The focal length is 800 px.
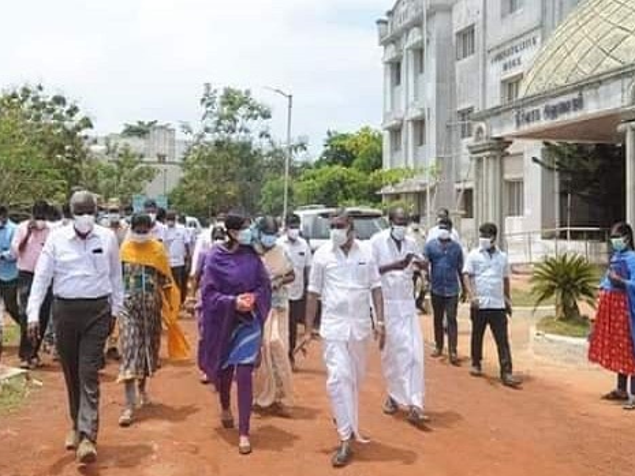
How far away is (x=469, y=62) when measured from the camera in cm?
3064

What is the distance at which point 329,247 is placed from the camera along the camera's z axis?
6.36 m

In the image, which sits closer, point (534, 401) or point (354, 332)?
point (354, 332)

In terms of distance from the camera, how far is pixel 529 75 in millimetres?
18756

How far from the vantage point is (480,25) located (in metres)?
29.4

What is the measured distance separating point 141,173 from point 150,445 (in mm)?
38419

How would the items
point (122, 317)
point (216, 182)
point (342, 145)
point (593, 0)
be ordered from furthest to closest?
point (342, 145), point (216, 182), point (593, 0), point (122, 317)

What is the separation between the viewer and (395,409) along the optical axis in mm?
7259

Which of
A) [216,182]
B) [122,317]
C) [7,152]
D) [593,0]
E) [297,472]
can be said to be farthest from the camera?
[216,182]

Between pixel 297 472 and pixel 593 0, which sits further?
pixel 593 0

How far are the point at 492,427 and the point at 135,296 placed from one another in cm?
322

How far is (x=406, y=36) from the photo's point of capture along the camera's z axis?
35.7m

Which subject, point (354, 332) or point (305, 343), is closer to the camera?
point (354, 332)

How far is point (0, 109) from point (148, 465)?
2605cm

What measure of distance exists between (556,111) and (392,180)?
15.9 meters

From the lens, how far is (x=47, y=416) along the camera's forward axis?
6842 millimetres

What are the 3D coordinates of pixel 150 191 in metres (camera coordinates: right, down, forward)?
(-13.22, -3.67, 62.80)

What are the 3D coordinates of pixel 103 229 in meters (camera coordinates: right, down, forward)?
(-1.59, -0.06, 5.88)

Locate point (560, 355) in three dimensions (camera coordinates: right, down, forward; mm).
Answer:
(3025, 1458, 10372)

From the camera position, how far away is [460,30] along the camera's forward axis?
1217 inches

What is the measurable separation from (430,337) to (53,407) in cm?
646

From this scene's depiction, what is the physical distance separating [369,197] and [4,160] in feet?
68.7

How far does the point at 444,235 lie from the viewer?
974cm
